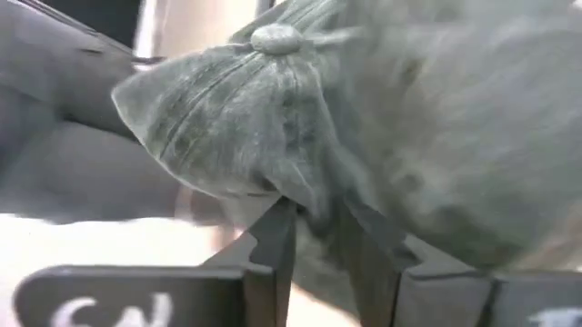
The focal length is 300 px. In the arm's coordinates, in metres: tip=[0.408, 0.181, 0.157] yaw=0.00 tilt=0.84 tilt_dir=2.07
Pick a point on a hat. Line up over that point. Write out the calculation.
Hat: pixel (316, 211)
Spot straight below the gripper: (317, 212)
Gap right in the image ≈ 0.002 m
Gap up in the image ≈ -0.001 m
Image right, in the arm's axes = (cos(yaw), sin(yaw)) = (cos(0.00), sin(0.00)) = (1.000, 0.000)
Image up, in the arm's axes = (-sin(yaw), cos(yaw)) = (0.000, 1.000)
Move = gap right × image right + gap up × image up = 0.002 × (1.000, 0.000) + (-0.001) × (0.000, 1.000) = (0.002, -0.001) m
New position = tip + move = (0.408, 0.181) + (0.002, -0.001) = (0.410, 0.180) m
Length of the move = √(0.002² + (-0.001)²) = 0.002 m
Lined up before moving (within 0.02 m)? 0.002 < 0.02, so yes
